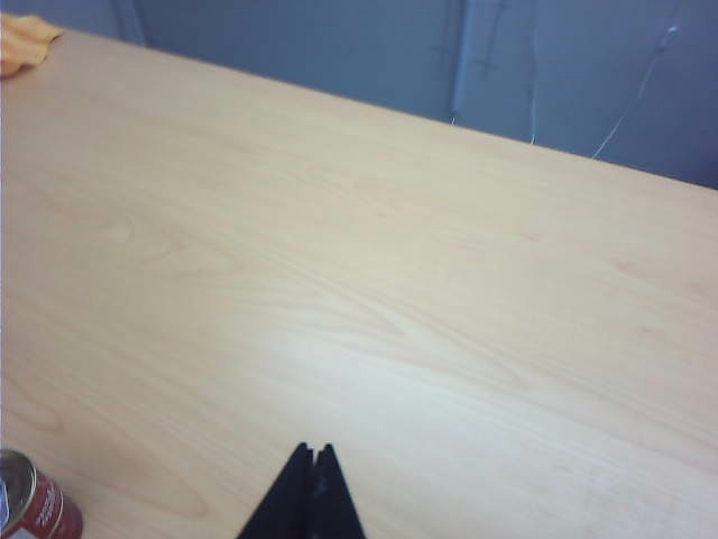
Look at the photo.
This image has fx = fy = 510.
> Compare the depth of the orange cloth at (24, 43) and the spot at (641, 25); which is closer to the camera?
the orange cloth at (24, 43)
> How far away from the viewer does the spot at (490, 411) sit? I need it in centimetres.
approx. 40.5 cm
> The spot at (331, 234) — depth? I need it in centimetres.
approx. 55.3 cm
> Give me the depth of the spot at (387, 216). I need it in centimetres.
approx. 57.4 cm
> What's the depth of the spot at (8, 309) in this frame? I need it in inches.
approx. 18.5 in
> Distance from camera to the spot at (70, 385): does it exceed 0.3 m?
yes
